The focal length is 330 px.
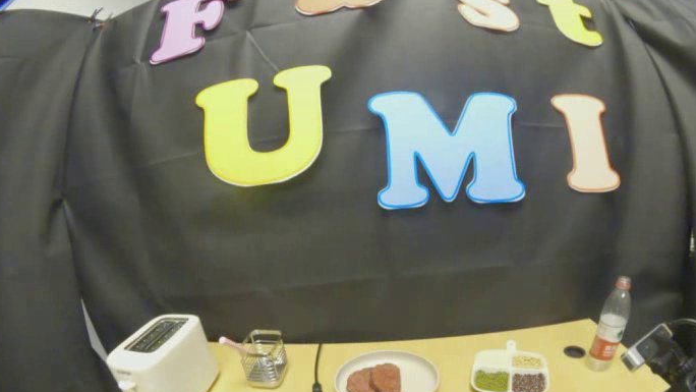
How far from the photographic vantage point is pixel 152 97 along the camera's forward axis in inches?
32.70

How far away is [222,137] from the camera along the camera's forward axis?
814mm

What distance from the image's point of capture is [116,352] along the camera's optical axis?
0.45 metres

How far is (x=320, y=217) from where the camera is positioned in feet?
2.65

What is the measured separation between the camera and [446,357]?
663mm

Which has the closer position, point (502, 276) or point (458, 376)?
point (458, 376)

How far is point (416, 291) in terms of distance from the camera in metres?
0.80

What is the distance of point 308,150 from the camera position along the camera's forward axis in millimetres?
797

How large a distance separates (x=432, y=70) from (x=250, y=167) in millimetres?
549

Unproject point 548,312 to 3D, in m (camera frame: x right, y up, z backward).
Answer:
(0.602, -0.357, -0.772)

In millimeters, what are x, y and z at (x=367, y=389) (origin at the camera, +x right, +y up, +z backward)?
(38, -431, -537)

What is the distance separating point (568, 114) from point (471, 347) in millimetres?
797

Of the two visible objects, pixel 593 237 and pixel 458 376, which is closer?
pixel 458 376

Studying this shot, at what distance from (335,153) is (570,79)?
0.76 metres

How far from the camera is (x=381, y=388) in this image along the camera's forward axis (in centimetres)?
52.9

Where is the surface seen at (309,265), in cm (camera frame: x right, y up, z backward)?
(-9.9, -19.9, -80.9)

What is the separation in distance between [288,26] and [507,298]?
41.88 inches

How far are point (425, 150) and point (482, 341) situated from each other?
23.04 inches

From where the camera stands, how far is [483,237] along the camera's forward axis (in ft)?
2.57

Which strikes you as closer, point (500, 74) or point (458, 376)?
point (458, 376)

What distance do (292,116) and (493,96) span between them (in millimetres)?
523
